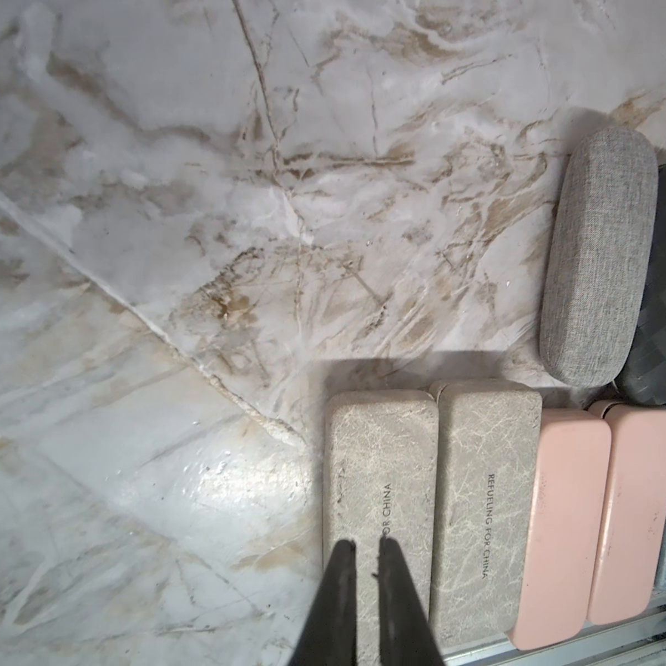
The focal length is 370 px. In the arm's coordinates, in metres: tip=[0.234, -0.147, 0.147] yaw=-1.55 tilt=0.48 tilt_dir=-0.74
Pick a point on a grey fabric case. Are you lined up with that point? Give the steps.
Grey fabric case: at (604, 225)
Spot straight below the gripper: (292, 406)
Error right in the picture ≈ 0.188 m
Error up in the picture ≈ 0.101 m
Picture right, in the arm's axes = (cos(yaw), sin(yaw)) = (cos(-1.55), sin(-1.55)) = (0.021, -1.000)
Picture up, in the arm's axes = (-sin(yaw), cos(yaw)) = (1.000, 0.021)
Move = error right * picture right + error up * picture up = 0.188 * (0.021, -1.000) + 0.101 * (1.000, 0.021) = (0.105, -0.186) m
New position = tip + move = (0.234, -0.147) + (0.105, -0.186) = (0.339, -0.333) m
Distance to move = sqrt(0.105^2 + (-0.186)^2) = 0.214 m
Lined up (within 0.02 m)? 0.214 >= 0.02, so no
